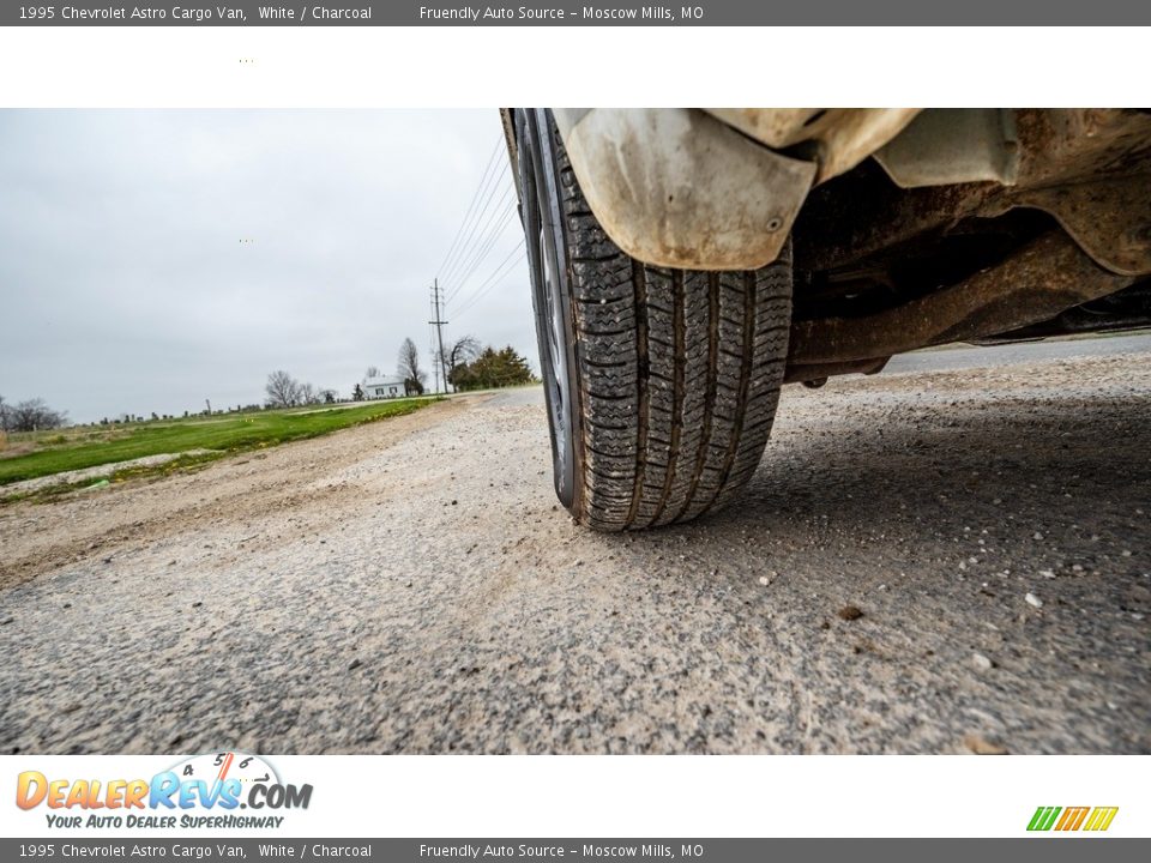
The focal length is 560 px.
Input: Camera distance of the tire? Round it.
Output: 71 cm
